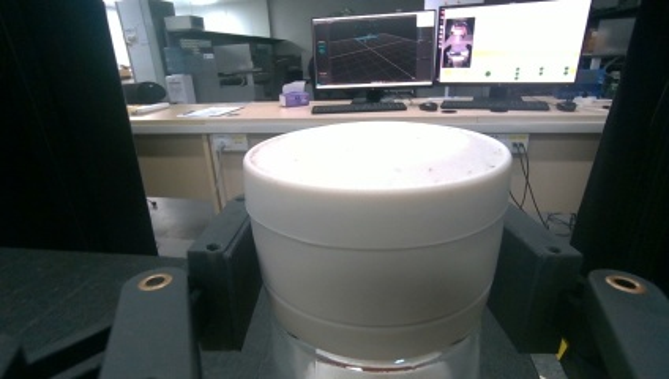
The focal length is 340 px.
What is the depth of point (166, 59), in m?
4.733
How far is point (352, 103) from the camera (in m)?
1.720
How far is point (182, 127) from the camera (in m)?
1.571
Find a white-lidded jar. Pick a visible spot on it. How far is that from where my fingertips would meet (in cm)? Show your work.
Where the fingertips would meet: pixel (361, 209), depth ≈ 11.2 cm
White-lidded jar: pixel (379, 237), depth ≈ 5.6 cm
Forward = object depth - fingertip depth = 5.6 - 11.2 = -5.6 cm
Right of the fingertips ≈ -0.2 cm
Down from the fingertips ≈ 0.1 cm
Total distance = sqrt(forward^2 + right^2 + down^2) = sqrt((-5.6)^2 + (-0.2)^2 + 0.1^2) = 5.6 cm
